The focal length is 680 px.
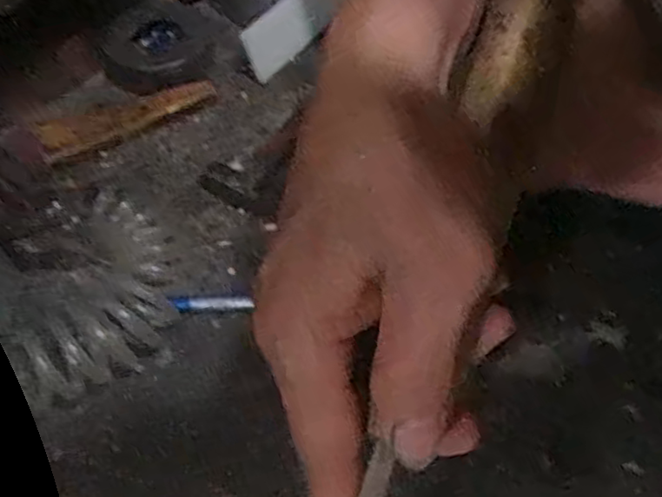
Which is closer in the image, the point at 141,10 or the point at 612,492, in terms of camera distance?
the point at 612,492

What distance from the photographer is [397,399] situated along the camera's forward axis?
0.195 metres

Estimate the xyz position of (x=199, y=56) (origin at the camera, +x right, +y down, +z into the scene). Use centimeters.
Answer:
(-13.3, -19.4, 69.2)

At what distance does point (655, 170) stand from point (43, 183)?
480mm

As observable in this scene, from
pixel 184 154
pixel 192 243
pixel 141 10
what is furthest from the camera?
pixel 141 10

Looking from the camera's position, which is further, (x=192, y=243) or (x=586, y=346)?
(x=192, y=243)

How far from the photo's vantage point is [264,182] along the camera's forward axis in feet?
1.886

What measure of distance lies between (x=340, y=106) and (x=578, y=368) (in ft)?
1.205

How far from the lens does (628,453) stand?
0.447 m

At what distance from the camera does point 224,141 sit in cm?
63.5

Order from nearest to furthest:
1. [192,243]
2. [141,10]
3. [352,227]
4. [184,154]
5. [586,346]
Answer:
[352,227], [586,346], [192,243], [184,154], [141,10]

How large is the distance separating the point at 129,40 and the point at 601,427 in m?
0.549

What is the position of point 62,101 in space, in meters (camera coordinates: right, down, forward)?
(-0.270, -0.148, 0.690)

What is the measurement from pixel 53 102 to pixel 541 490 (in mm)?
570

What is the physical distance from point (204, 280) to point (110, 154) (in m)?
0.174

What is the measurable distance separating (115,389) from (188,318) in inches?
2.88

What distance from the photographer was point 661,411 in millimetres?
460

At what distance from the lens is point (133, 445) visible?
18.09 inches

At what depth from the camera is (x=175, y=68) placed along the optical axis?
0.676 m

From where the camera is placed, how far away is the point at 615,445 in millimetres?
453

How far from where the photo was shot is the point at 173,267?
0.540 metres

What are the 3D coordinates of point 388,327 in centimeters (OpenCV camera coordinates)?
(1.6, 2.2, 19.0)

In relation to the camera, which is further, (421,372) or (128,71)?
(128,71)
